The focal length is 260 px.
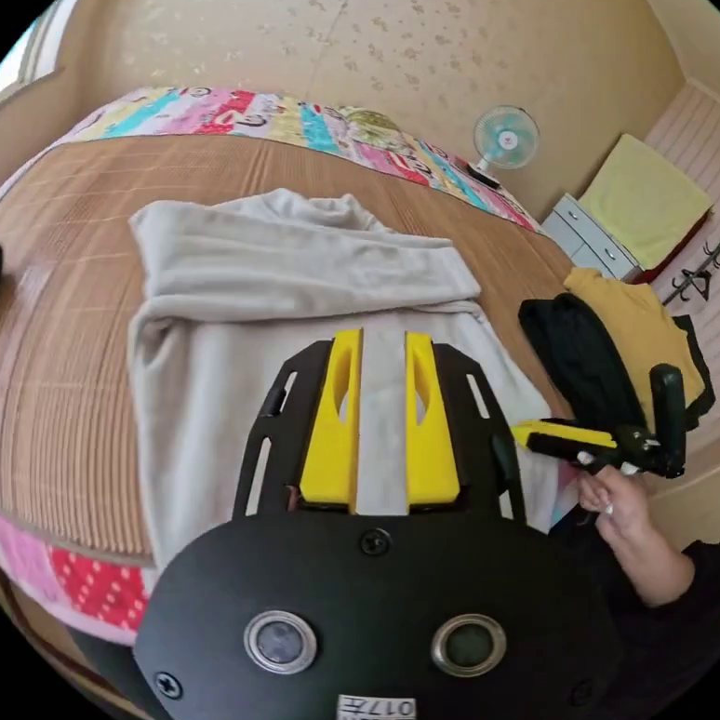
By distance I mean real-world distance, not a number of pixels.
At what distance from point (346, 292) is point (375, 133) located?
133.6 centimetres

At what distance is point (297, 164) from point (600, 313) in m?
0.927

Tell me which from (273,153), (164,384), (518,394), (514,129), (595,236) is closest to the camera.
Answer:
(164,384)

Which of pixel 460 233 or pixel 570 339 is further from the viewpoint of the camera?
pixel 460 233

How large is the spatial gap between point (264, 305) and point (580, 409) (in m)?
0.704

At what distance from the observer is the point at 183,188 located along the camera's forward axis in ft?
1.466

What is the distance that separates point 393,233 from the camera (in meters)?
0.564

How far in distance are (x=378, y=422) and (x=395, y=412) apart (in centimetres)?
3.1

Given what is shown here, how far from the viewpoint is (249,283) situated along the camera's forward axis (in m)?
0.323

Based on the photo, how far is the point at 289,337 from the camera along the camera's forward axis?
34.4 cm

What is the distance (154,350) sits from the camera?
24.7cm

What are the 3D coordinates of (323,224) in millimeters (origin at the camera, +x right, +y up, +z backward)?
(-76, 260, -468)

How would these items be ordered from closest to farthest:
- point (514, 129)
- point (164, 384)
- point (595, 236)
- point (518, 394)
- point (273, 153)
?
point (164, 384), point (518, 394), point (273, 153), point (514, 129), point (595, 236)

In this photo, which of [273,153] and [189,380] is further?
[273,153]

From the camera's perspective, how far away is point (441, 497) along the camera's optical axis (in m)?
0.063

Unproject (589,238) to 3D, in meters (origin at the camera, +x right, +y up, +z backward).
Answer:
(2.254, 1.170, -1.782)

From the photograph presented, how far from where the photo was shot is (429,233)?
0.703m

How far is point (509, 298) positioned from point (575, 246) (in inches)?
92.03

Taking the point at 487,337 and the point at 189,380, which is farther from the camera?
the point at 487,337

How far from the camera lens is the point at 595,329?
0.432m

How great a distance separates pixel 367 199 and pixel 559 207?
8.854ft

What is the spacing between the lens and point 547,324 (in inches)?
20.85

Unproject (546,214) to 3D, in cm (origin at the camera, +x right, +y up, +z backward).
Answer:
(202.1, 157.2, -212.4)
